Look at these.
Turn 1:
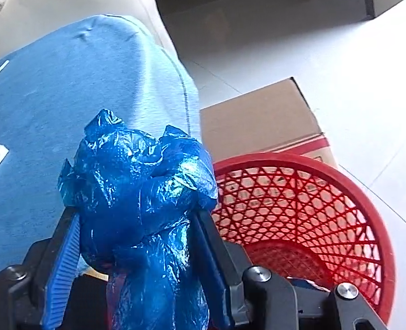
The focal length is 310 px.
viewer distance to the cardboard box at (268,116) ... 483 mm
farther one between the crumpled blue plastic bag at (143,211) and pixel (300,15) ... Pixel (300,15)
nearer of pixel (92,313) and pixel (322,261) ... Pixel (92,313)
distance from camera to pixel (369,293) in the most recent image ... 207 mm
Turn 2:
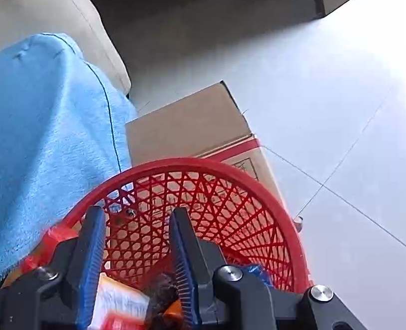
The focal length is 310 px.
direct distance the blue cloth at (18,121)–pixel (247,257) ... 336 mm
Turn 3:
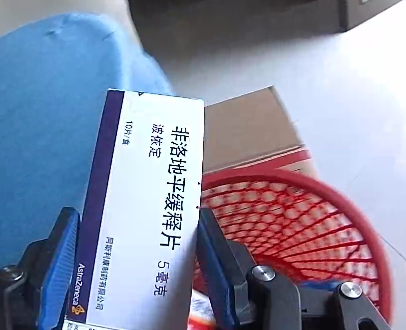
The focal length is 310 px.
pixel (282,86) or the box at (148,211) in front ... The box at (148,211)
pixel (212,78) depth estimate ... 1244 mm
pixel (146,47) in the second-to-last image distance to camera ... 1571 mm
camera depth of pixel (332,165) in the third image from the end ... 409 mm
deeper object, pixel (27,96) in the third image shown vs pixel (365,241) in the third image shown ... Pixel (27,96) in the third image shown
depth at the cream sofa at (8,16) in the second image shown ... 700 mm
